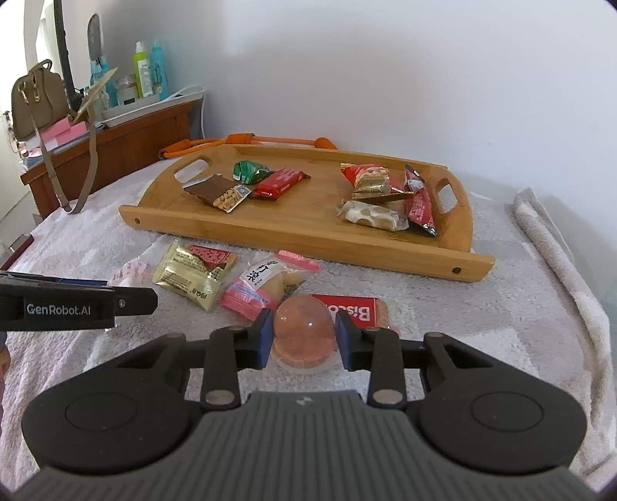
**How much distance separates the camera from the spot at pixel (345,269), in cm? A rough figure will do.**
23 centimetres

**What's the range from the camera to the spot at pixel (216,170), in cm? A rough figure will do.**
40 centimetres

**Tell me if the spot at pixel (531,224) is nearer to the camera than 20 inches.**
yep

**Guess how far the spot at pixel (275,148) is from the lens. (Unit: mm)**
448 millimetres

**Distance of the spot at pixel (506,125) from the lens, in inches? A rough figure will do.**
13 inches

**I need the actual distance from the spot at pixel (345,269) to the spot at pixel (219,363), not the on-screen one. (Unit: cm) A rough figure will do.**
17 centimetres

